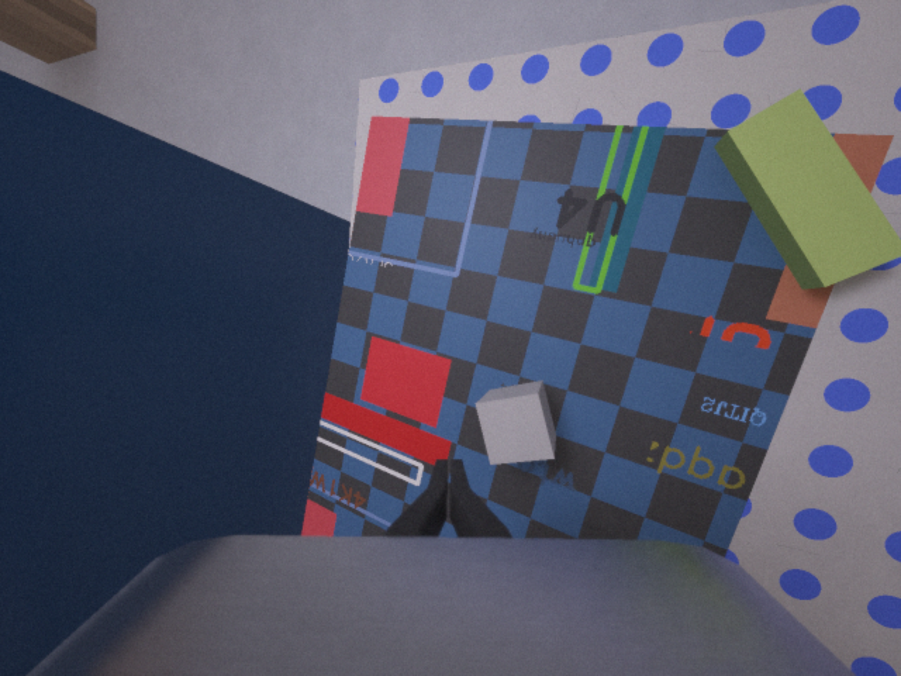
Query: Operator here: in the gripper camera, should I jog up or down to aim at the block @ [807, 195]? Format: JSON
Result: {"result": "up"}
Query: how far left-right is the cube @ [517, 424] relative to the hand
Use inches. Format: JSON Count right as positive.
Result: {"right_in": 1.5}
Query: Tell me how to nudge the arm so it's aiming right at the spot at pixel [392, 306]. Use inches. Format: JSON Positive means right and down.
Result: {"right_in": -1.8, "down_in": -2.3}
Query: I want to know the distance between the gripper fingertips and the spot at pixel [610, 413]. Use inches. Format: JSON
Result: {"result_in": 5.0}
Query: Is the spot at pixel [392, 292] positioned less than 3 in from the arm's fingertips? Format: JSON
Result: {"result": false}
Query: how far away is the block @ [807, 195] from the camera in this shot
Use inches. Format: JSON
Result: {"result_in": 5.8}
